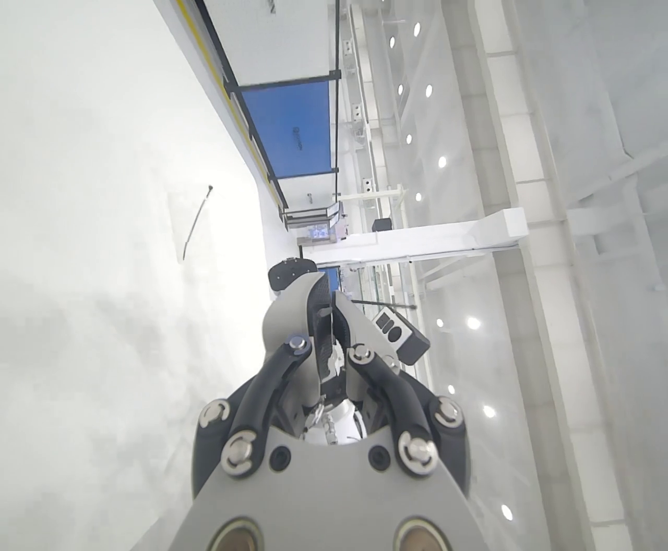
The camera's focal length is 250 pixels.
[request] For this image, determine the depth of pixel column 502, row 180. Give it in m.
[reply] 3.1 m
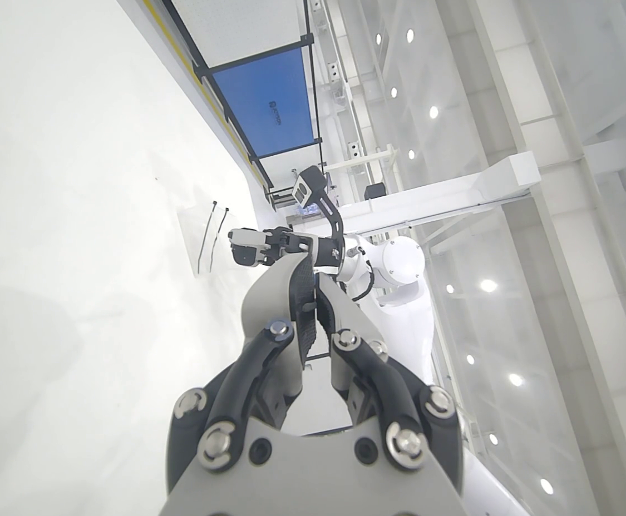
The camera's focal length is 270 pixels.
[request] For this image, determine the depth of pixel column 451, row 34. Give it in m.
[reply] 3.4 m
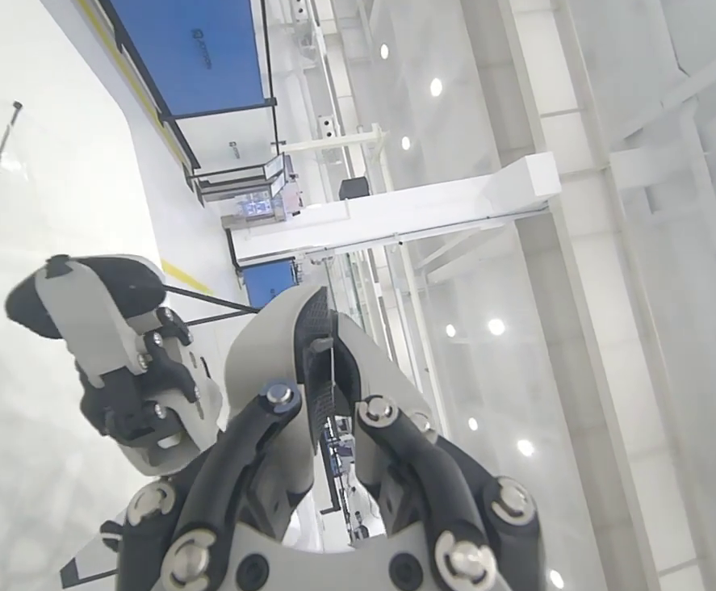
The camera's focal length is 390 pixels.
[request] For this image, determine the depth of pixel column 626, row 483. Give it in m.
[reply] 2.8 m
